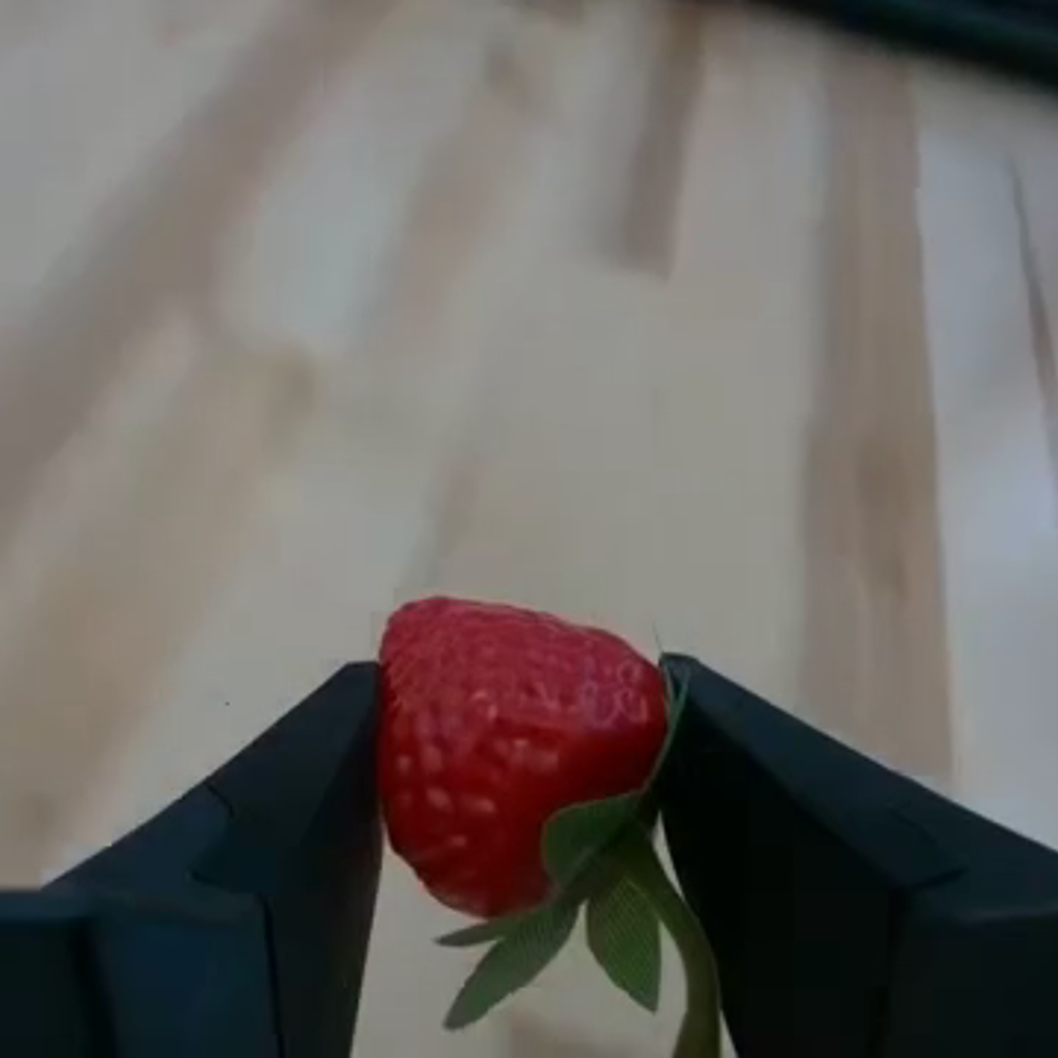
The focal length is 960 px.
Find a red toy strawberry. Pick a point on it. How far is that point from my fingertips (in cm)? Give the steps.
Where the fingertips would meet: at (514, 705), depth ~ 11.0 cm
Red toy strawberry: at (530, 709), depth ~ 9.0 cm
Ahead = object depth - fingertip depth = 9.0 - 11.0 = -2.0 cm
Right of the fingertips ~ 0.0 cm
Down from the fingertips ~ -0.3 cm
Distance = sqrt(ahead**2 + right**2 + down**2) = sqrt((-2.0)**2 + 0.0**2 + (-0.3)**2) = 2.0 cm
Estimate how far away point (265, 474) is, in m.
0.241
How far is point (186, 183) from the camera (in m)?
0.305
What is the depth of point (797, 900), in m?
0.071
